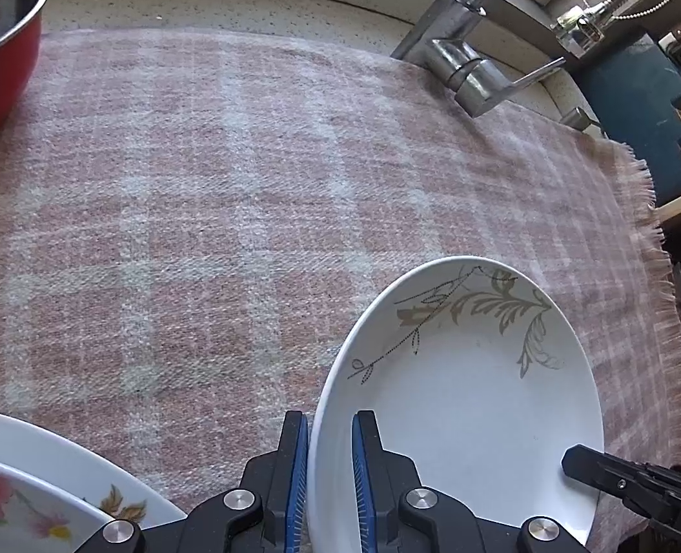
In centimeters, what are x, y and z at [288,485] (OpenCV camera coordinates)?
(-1.1, 4.6, 7.8)

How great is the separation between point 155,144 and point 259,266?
76 millimetres

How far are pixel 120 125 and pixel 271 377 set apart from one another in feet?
0.44

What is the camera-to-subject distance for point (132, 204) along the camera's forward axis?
0.474 ft

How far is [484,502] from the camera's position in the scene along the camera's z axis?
161 millimetres

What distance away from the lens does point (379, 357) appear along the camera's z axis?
6.14 inches

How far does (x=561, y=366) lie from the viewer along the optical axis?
0.19 meters

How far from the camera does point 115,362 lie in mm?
122

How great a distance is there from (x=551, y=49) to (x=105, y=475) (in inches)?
25.68

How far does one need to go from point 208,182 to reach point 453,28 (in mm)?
215

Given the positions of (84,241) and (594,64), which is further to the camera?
(594,64)

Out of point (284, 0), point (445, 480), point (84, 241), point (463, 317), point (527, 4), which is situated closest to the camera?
point (84, 241)

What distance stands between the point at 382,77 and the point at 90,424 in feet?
0.87

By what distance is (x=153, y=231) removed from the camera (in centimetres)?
14.4

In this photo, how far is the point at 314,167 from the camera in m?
0.19

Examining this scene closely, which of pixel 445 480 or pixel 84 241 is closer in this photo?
pixel 84 241

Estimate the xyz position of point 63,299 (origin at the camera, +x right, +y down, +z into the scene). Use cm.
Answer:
(-10.1, 0.6, 12.0)

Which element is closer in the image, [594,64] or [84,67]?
[84,67]

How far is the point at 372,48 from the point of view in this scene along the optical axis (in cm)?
32.6

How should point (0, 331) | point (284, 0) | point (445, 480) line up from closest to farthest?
1. point (0, 331)
2. point (445, 480)
3. point (284, 0)

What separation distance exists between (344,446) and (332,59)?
0.23 m

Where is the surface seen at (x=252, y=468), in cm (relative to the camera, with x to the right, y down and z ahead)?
(-2.1, 4.6, 8.5)

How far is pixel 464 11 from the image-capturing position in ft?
0.75
